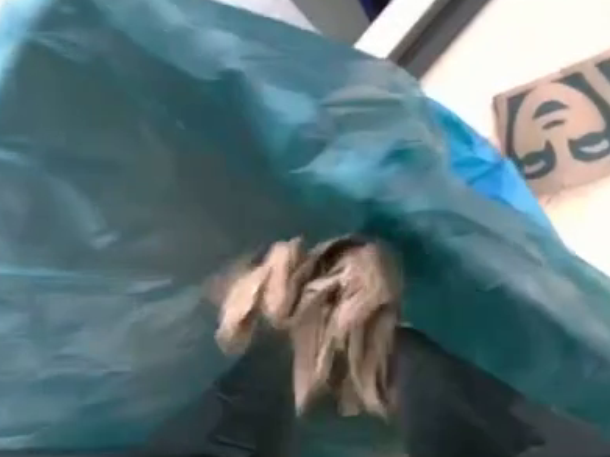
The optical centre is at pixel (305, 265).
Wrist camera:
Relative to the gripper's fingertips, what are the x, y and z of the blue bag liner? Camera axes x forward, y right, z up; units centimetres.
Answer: [0.8, -7.1, -0.5]
